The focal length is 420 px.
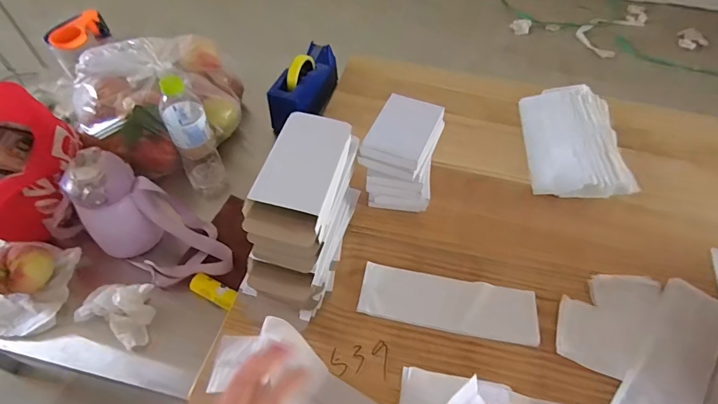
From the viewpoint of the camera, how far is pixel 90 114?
0.762 metres

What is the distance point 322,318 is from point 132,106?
19.57 inches

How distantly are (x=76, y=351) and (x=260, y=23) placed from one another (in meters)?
1.879

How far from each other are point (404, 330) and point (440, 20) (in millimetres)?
1764

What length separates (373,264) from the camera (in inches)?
24.46

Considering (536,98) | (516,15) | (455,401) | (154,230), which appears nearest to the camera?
(455,401)

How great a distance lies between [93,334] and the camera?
2.128ft

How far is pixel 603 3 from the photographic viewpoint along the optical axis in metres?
2.047

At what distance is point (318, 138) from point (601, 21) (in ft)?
6.729

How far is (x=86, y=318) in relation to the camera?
0.621 meters

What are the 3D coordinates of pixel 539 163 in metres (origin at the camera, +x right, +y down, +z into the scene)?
(0.320, -0.068, 0.748)

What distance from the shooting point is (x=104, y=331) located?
2.143 ft

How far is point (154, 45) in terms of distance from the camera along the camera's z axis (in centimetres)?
81.6

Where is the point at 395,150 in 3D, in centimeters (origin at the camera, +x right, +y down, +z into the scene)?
(5.0, -7.1, 58.0)

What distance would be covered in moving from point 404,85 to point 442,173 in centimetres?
26.8

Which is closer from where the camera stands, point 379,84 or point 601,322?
point 601,322

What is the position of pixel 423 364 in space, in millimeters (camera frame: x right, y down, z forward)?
(85, 214, 554)

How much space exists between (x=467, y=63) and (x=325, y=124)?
1.275 meters

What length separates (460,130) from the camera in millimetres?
837

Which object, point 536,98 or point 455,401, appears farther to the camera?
point 536,98

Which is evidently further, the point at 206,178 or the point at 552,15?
the point at 552,15

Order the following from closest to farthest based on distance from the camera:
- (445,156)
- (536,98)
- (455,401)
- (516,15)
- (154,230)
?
(455,401)
(154,230)
(445,156)
(536,98)
(516,15)

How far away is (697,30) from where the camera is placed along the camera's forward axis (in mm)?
1962
